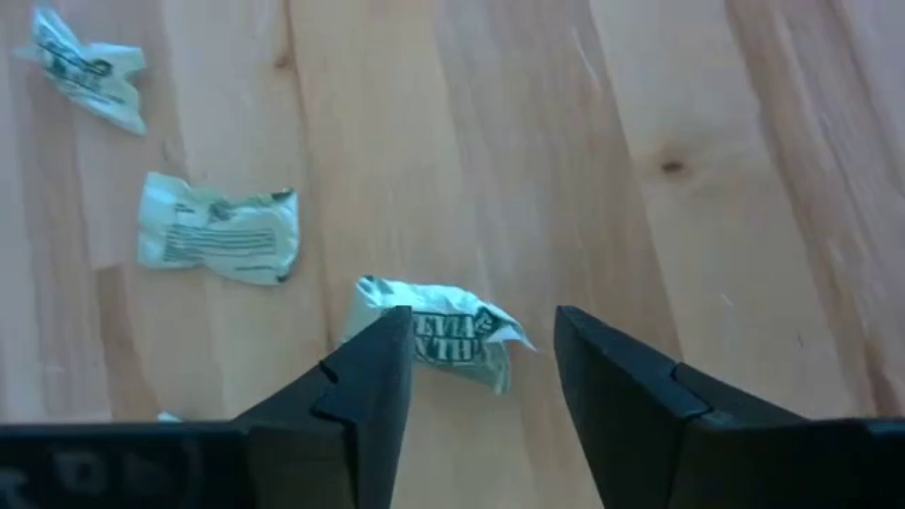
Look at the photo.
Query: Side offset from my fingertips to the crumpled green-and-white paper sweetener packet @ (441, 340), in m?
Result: left 0.013m
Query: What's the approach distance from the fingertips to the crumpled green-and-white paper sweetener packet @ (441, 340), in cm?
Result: 1.0cm
